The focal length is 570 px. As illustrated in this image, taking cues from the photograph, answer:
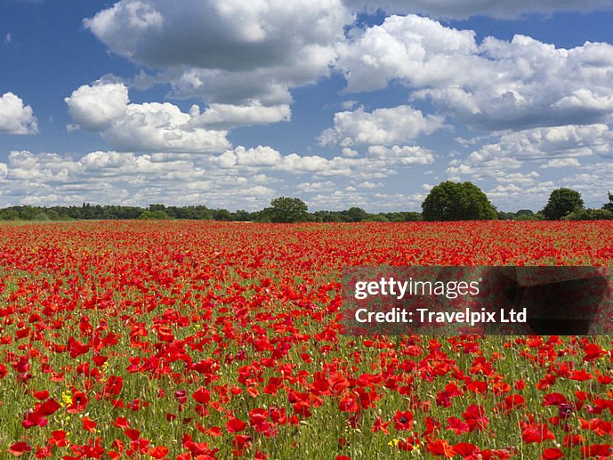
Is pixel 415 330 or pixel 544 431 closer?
pixel 544 431

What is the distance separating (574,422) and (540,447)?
286 mm

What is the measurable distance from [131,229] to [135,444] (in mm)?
30379

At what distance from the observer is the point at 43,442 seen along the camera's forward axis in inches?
165

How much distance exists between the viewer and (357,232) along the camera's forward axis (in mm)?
27111

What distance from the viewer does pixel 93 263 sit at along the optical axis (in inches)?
553

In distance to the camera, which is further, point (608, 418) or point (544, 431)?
point (608, 418)

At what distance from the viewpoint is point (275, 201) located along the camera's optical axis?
6745 centimetres

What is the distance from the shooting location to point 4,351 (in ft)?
21.3

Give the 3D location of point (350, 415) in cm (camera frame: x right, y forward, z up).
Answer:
(33, 460, -142)

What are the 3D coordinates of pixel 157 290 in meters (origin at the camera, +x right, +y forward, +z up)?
(-2.57, 9.81, -1.05)

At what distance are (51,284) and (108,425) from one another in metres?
7.00

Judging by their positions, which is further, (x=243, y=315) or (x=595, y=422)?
(x=243, y=315)

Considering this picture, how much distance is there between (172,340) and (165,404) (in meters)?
0.56

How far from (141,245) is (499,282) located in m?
13.5

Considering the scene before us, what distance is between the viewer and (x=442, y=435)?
14.1 ft

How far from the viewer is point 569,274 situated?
1172cm

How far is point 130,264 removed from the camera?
43.4ft

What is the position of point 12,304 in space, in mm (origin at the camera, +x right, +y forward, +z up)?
(-4380, 8278, -1121)

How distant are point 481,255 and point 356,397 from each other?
37.2ft

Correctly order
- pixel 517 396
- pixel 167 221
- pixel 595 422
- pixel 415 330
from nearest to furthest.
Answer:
pixel 595 422, pixel 517 396, pixel 415 330, pixel 167 221

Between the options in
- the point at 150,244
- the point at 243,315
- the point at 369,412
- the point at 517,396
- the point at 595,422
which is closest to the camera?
the point at 595,422

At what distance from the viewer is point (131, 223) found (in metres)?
39.2
